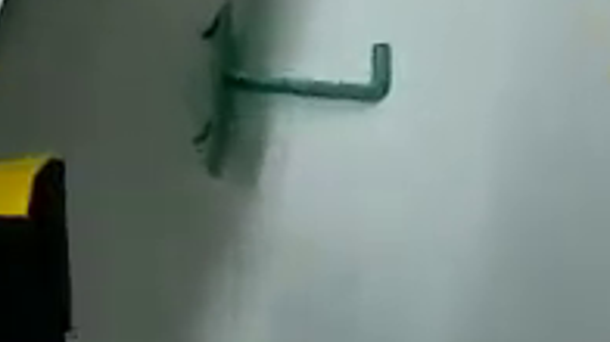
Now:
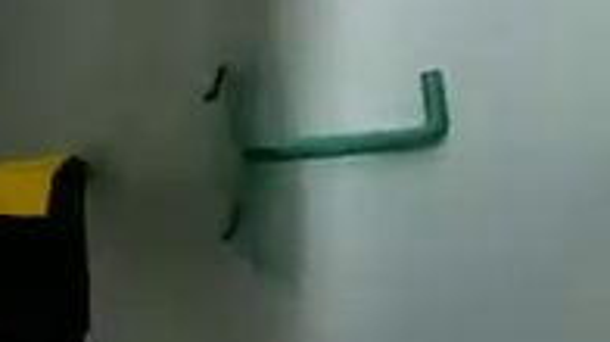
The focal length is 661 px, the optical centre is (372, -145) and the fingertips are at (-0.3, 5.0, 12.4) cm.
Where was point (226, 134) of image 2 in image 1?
[215, 65]
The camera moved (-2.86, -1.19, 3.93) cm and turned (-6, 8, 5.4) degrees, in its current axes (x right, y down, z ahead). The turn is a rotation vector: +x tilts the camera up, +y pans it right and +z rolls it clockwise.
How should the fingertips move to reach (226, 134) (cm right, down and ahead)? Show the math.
Match in image 1: (215, 65)
Lens distortion: significant, but it mostly cancels in the depth
Corrected for the turn = (215, 65) rotated by (6, -8, -5.4) degrees = (138, 16)
Shift in y = 16 - 134 = -118 px
Pixels from centre = 16 - (-145) = 161 px
Depth = (focal length × move down - pixels from centre × move ahead) / shift = (661 × (-1.19) - 161 × 3.93) / (-118) = (-786.59 - 632.73) / (-118) = -1419.32 / (-118) = 12.0 cm
Right of the camera ≈ -2.9 cm
Down from the camera ≈ 5.5 cm
From the fingertips = (right, down, depth) - fingertips = (-2.9, 5.5, 12.0) - (-0.3, 5.0, 12.4) = (-2.6, 0.5, -0.4) cm
Would the fingertips close on that exact spot? maybe
